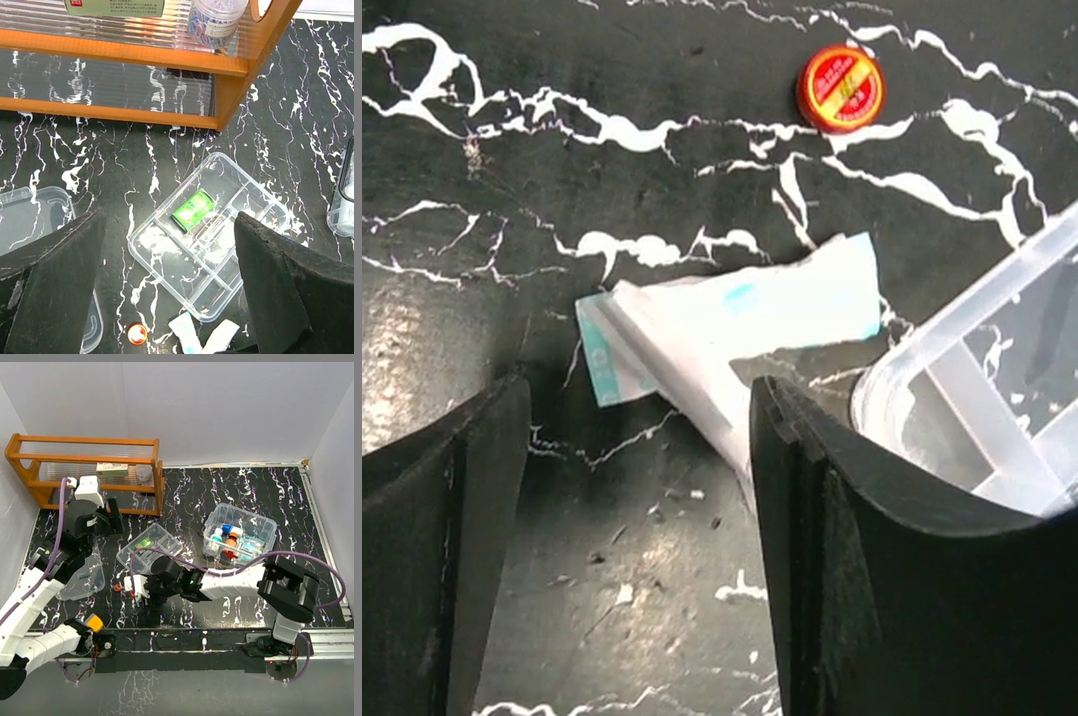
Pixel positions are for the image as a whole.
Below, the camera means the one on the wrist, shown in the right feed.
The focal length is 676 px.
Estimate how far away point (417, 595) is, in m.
0.080
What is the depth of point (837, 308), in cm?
19.8
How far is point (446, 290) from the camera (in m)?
0.182
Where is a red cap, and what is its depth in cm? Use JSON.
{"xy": [838, 86], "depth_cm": 19.6}
